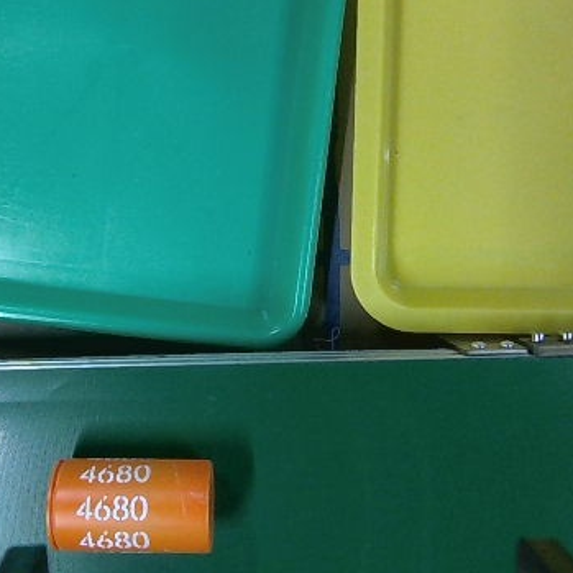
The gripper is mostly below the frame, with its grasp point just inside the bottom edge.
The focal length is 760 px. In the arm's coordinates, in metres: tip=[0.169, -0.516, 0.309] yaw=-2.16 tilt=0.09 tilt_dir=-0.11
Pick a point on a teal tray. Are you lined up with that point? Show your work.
Teal tray: pixel (115, 61)
Going straight down, the gripper lands at: (264, 379)
Error right in the picture ≈ -0.084 m
Error up in the picture ≈ 0.183 m
Picture right, in the arm's axes = (cos(yaw), sin(yaw)) = (cos(-2.16), sin(-2.16)) = (-0.556, -0.831)
Picture up, in the arm's axes = (-sin(yaw), cos(yaw)) = (0.831, -0.556)
Move = error right * picture right + error up * picture up = -0.084 * (-0.556, -0.831) + 0.183 * (0.831, -0.556) = (0.199, -0.032) m
New position = tip + move = (0.169, -0.516) + (0.199, -0.032) = (0.368, -0.548) m
Length of the move = sqrt(0.199^2 + (-0.032)^2) = 0.202 m
Lined up (within 0.02 m)? 0.202 >= 0.02, so no
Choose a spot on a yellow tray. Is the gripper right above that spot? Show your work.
Yellow tray: pixel (547, 178)
Going straight down, the gripper lands at: (264, 379)
Error right in the picture ≈ 0.170 m
Error up in the picture ≈ 0.107 m
Picture right, in the arm's axes = (cos(yaw), sin(yaw)) = (cos(-2.16), sin(-2.16)) = (-0.556, -0.831)
Picture up, in the arm's axes = (-sin(yaw), cos(yaw)) = (0.831, -0.556)
Move = error right * picture right + error up * picture up = 0.170 * (-0.556, -0.831) + 0.107 * (0.831, -0.556) = (-0.006, -0.201) m
New position = tip + move = (0.169, -0.516) + (-0.006, -0.201) = (0.163, -0.717) m
Length of the move = sqrt((-0.006)^2 + (-0.201)^2) = 0.201 m
Lined up (within 0.02 m)? 0.201 >= 0.02, so no
